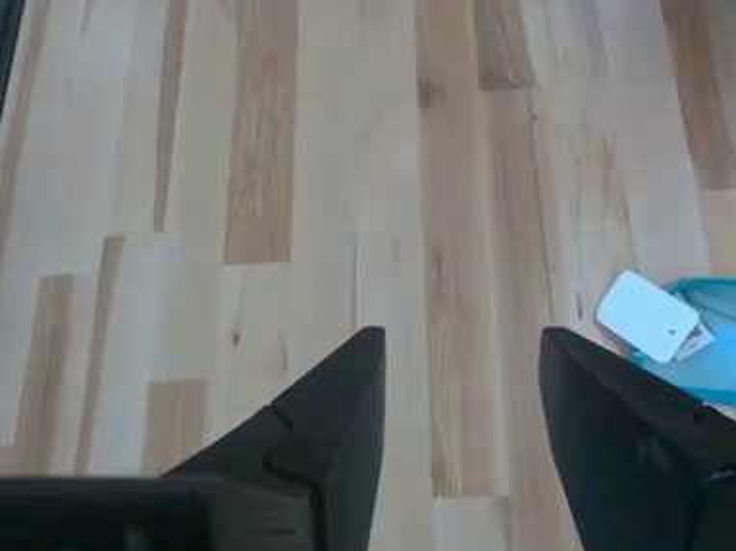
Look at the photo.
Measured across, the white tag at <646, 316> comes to 3.4 cm.
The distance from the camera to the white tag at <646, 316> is 35.7 cm.
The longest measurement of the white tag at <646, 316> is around 5.0 cm.
